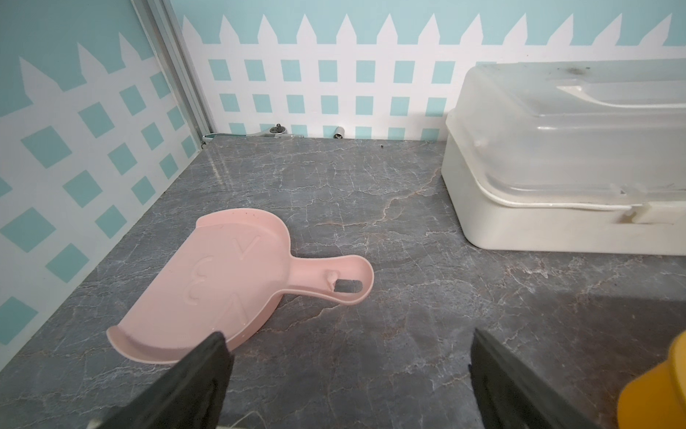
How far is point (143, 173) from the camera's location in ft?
1.155

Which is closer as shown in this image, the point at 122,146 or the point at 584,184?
the point at 584,184

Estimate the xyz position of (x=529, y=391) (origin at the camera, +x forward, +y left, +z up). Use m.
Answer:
(0.067, -0.050, -0.045)

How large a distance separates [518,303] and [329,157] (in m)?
0.281

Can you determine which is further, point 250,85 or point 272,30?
point 250,85

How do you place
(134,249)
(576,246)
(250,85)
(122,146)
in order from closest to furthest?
1. (576,246)
2. (134,249)
3. (122,146)
4. (250,85)

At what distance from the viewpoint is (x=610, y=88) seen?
20.0 centimetres

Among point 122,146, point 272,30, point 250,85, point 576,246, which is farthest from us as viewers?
point 250,85

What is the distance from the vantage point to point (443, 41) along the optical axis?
1.147ft

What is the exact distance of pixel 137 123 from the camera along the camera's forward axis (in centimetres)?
33.9

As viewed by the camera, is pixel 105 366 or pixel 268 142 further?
pixel 268 142

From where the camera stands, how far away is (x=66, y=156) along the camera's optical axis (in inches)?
10.22

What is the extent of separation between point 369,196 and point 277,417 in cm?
22.2

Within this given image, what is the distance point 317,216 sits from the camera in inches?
11.34

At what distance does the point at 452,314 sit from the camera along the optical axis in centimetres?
20.6

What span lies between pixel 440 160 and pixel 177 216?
358 millimetres

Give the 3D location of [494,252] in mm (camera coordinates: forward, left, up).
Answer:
(248, -153, -36)

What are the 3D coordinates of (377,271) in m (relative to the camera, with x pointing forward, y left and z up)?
(0.236, -0.033, -0.051)

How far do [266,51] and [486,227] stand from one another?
0.385 meters

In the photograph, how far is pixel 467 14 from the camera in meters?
0.328

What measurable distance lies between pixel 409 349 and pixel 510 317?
91mm

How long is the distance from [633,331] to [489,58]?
13.55 inches

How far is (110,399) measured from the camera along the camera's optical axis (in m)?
0.171
